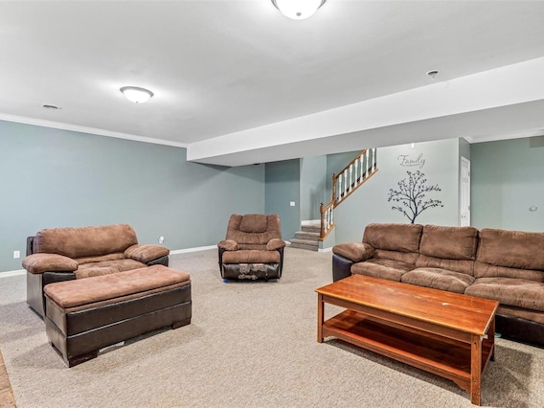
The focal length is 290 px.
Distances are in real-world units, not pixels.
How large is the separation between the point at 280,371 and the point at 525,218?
22.9ft

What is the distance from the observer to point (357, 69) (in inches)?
117

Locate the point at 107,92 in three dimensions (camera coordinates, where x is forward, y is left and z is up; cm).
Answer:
(366, 202, 137)

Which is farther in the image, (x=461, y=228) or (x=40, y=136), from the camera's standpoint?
(x=40, y=136)

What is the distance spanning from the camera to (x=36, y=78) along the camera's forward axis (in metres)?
3.25

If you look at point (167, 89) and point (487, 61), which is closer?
point (487, 61)

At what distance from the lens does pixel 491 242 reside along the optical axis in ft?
10.6

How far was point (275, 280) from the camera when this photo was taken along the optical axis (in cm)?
449

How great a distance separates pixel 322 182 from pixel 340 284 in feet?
19.9

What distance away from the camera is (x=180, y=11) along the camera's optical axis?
2.09 meters

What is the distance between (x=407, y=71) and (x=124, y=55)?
276 centimetres

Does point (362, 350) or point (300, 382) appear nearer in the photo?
point (300, 382)

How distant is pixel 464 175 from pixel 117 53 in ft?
22.0

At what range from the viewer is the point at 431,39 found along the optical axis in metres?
2.41

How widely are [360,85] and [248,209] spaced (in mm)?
5480

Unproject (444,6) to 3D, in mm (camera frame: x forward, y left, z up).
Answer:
(1998, -1184, 1353)

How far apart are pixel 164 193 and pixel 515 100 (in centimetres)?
610

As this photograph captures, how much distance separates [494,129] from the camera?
149 inches

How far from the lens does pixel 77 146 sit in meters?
5.41

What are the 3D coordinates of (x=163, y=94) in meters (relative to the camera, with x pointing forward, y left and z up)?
(3.74, 1.37, 1.38)

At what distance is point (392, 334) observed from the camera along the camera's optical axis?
2388 mm

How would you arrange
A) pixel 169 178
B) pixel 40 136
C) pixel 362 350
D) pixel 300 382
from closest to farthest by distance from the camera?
1. pixel 300 382
2. pixel 362 350
3. pixel 40 136
4. pixel 169 178

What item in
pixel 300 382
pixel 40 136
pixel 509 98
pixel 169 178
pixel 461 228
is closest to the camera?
pixel 300 382
